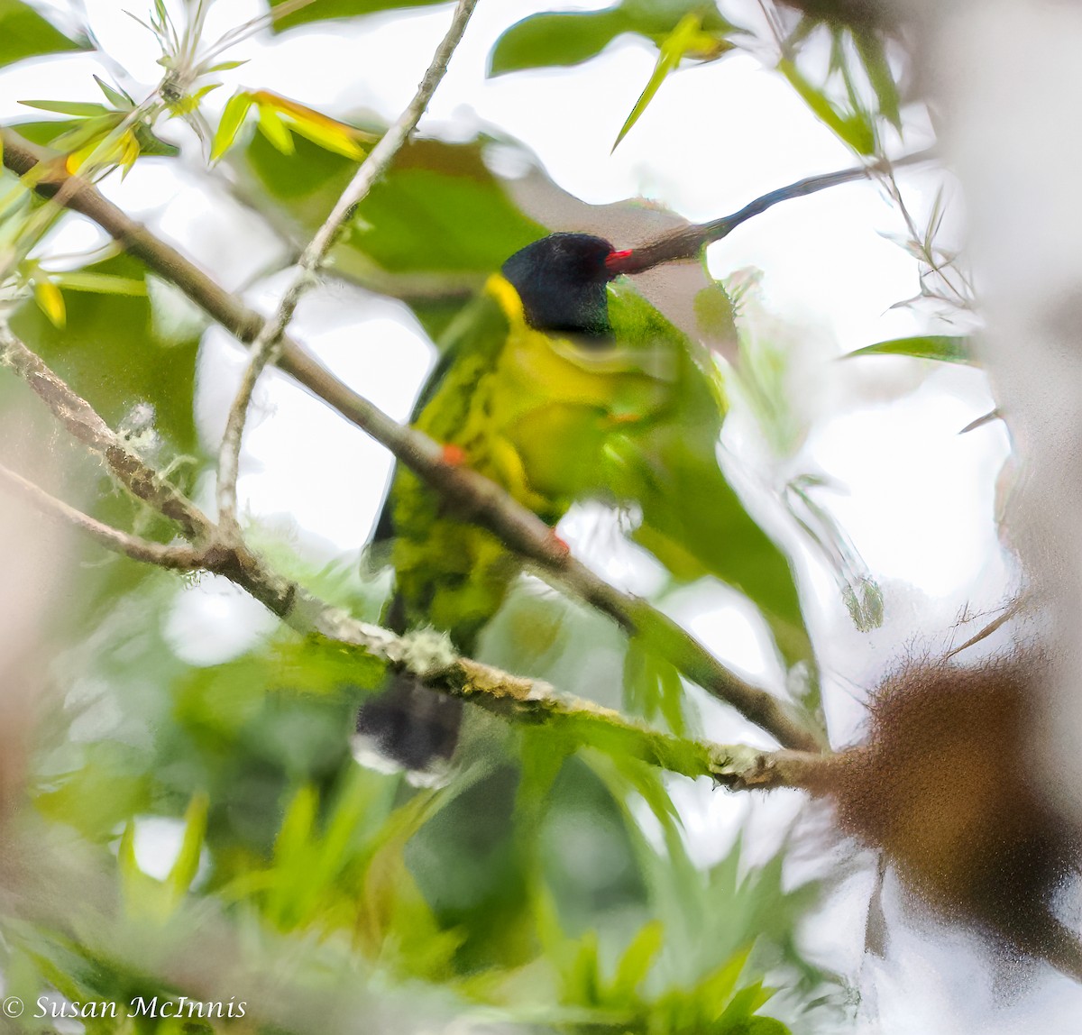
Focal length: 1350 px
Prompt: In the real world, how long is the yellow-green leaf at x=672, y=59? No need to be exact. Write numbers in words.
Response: Two inches

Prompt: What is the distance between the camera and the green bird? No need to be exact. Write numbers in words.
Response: Seventeen inches

